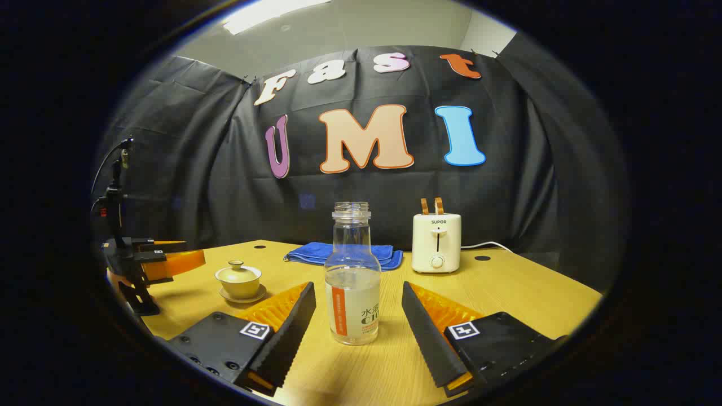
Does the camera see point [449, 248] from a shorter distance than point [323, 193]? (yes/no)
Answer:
yes
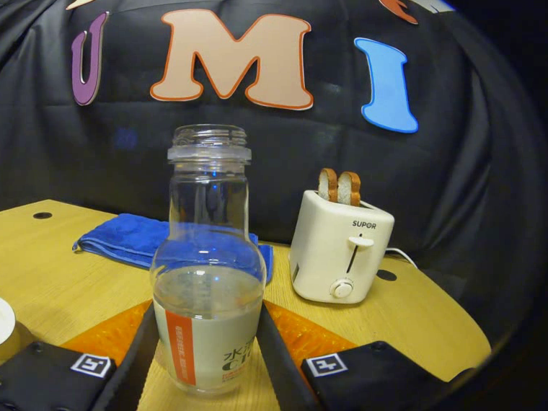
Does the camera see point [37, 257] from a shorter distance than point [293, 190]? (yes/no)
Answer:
yes
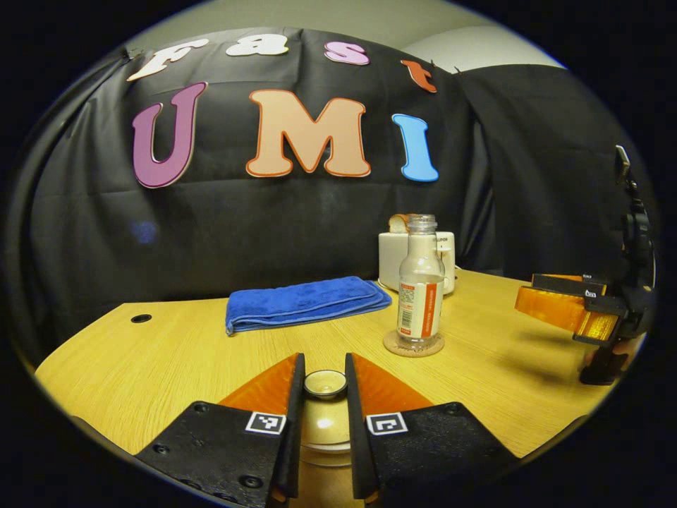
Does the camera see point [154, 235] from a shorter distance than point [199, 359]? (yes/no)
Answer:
no
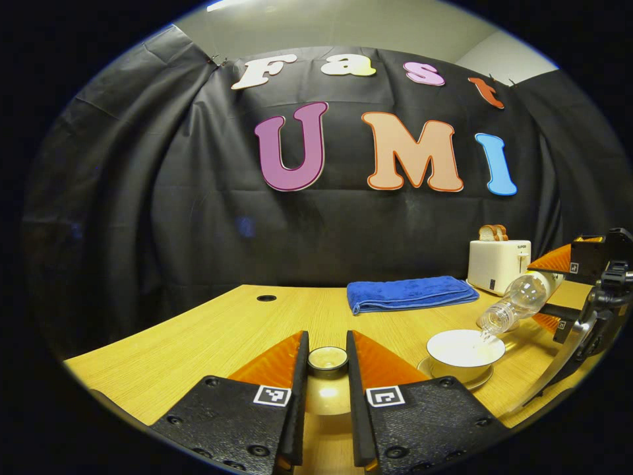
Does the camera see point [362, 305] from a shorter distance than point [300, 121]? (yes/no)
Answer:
yes
